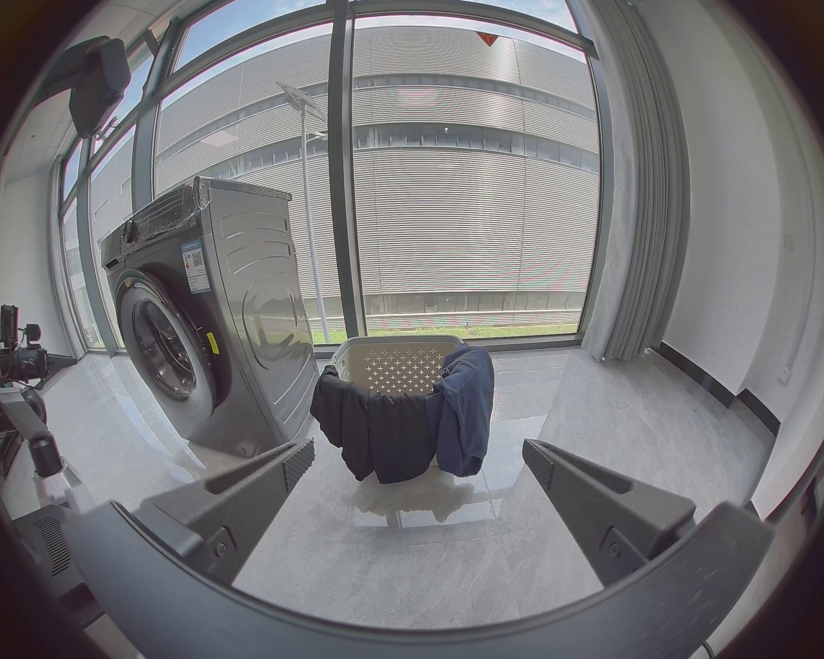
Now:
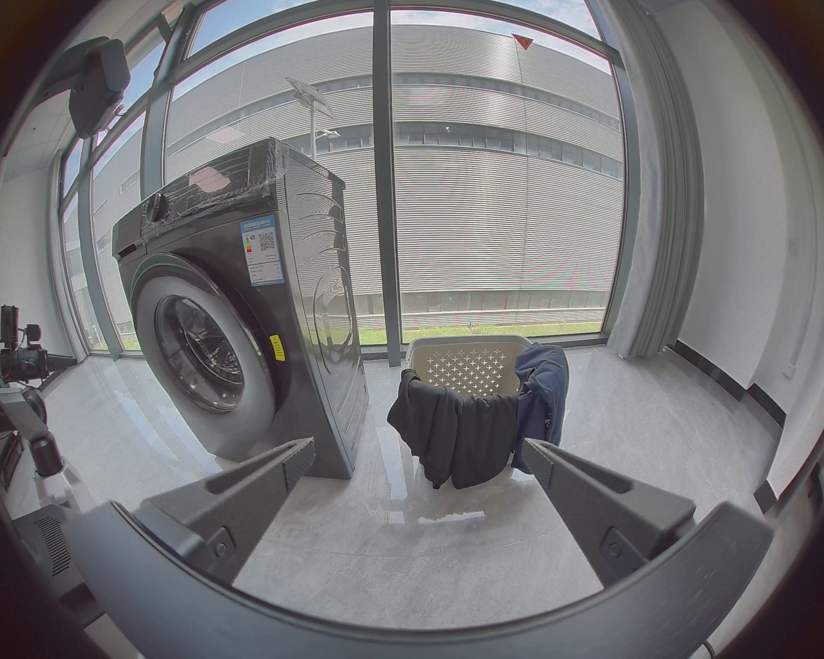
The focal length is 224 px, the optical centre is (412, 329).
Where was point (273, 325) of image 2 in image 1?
[211, 325]
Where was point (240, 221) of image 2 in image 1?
[180, 244]
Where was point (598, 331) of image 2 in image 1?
[574, 332]
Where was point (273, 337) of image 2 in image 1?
[209, 335]
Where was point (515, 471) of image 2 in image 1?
[443, 473]
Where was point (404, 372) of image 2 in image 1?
[325, 368]
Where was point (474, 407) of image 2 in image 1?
[379, 403]
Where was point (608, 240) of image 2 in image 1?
[581, 238]
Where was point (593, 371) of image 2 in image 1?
[562, 374]
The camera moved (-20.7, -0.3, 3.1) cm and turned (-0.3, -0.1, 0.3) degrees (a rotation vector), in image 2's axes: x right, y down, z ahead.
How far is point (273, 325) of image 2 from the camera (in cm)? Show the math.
Same point in image 1: (211, 325)
Lens distortion: too large to triangulate
Depth ~ 36.3 cm
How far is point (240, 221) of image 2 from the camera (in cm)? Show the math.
Same point in image 1: (180, 244)
Lens distortion: too large to triangulate
Depth ~ 28.1 cm
